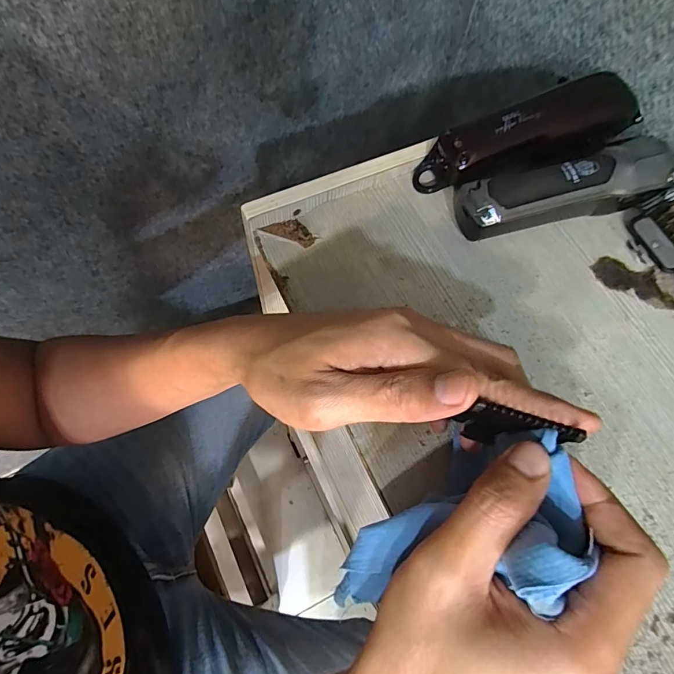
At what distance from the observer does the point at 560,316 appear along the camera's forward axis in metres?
0.295

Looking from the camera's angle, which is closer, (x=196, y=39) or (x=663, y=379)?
(x=663, y=379)

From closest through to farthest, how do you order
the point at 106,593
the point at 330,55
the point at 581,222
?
the point at 581,222 < the point at 106,593 < the point at 330,55

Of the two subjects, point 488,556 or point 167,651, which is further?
point 167,651

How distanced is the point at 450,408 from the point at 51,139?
468 millimetres

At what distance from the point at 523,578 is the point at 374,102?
593 millimetres

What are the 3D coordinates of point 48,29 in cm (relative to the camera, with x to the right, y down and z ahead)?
(-23.6, -25.0, 35.2)

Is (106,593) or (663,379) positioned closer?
(663,379)

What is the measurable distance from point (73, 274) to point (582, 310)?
603 mm

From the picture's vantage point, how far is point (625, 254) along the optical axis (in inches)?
12.50

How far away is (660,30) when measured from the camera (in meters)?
0.336

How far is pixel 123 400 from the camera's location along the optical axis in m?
0.305

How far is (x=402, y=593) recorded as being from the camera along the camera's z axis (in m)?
0.177

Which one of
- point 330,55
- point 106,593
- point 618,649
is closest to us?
point 618,649

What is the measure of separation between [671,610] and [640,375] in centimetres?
13.2

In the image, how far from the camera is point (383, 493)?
0.245 meters

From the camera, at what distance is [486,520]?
0.168m

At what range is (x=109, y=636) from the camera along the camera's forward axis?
35.5 centimetres

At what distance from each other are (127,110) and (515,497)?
48.6cm

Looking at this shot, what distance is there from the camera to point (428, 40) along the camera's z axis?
0.553 m

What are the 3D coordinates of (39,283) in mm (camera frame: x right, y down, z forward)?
(-399, -71, 566)

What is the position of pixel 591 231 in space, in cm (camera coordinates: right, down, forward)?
(18.4, -7.6, 32.2)
